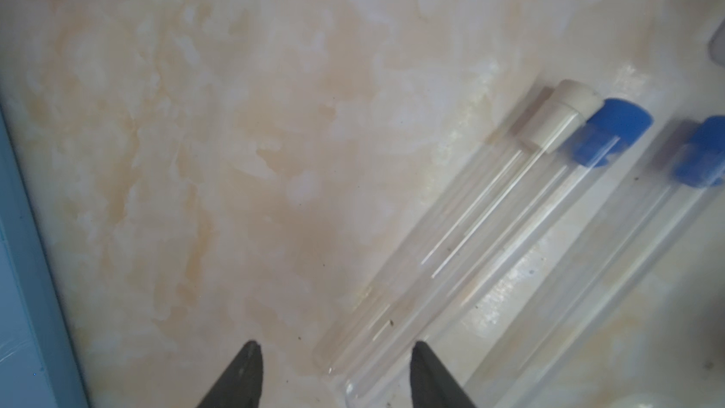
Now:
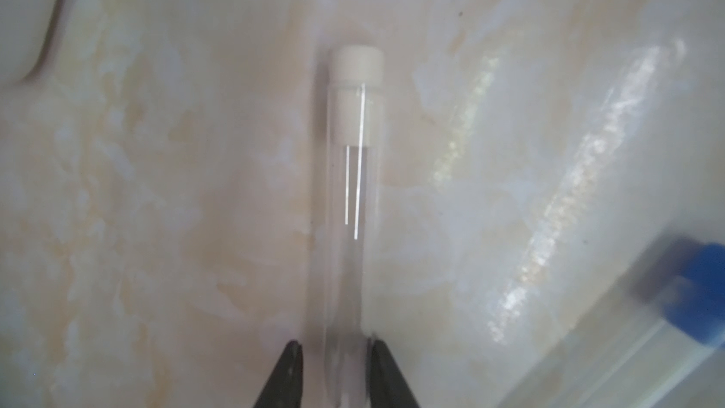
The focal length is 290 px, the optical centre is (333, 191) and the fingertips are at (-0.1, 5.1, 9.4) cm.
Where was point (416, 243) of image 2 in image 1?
[409, 113]
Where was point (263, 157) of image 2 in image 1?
[301, 47]
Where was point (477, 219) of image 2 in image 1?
[453, 96]
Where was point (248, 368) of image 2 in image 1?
[275, 219]
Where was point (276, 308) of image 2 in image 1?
[301, 168]
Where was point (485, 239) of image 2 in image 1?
[459, 109]
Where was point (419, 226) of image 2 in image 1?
[414, 101]
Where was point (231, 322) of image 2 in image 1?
[265, 182]
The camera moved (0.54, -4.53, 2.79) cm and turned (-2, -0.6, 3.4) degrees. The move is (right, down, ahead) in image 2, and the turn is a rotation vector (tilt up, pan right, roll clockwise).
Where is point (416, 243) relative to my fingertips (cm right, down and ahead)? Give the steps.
In image 1: (409, 113)
Lens distortion: small
Corrected for the turn = (409, 113) rotated by (2, 0.6, -3.4) degrees = (408, 97)
Parallax in y = 97 - 243 = -146 px
Pixels from centre = 97 - 191 = -94 px
Depth = (focal length × move down - pixels from centre × move ahead) / parallax = (290 × (-4.53) - (-94) × 2.79) / (-146) = (-1313.7 - (-262.26)) / (-146) = -1051.44 / (-146) = 7.2 cm
Right of the camera = (x - centre x) × depth / focal length = (416 - 333) × 7.2 / 290 = 2.1 cm
Down from the camera = (y - centre y) × depth / focal length = (243 - 191) × 7.2 / 290 = 1.3 cm
Offset = (right, down, depth) - fingertips = (2.1, 1.3, 7.2) - (-0.1, 5.1, 9.4) = (2.2, -3.8, -2.2) cm
Between the fingers? no
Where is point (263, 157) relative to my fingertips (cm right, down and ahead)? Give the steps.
In image 1: (301, 47)
Lens distortion: small, but non-square pixels can throw off triangulation
Depth by eye ≈ 8.1 cm
Right of the camera = (x - centre x) × depth / focal length = (263 - 333) × 8.1 / 290 = -2.0 cm
Down from the camera = (y - centre y) × depth / focal length = (157 - 191) × 8.1 / 290 = -0.9 cm
Offset = (right, down, depth) - fingertips = (-2.0, -0.9, 8.1) - (-0.1, 5.1, 9.4) = (-1.9, -6.0, -1.3) cm
Between the fingers? no
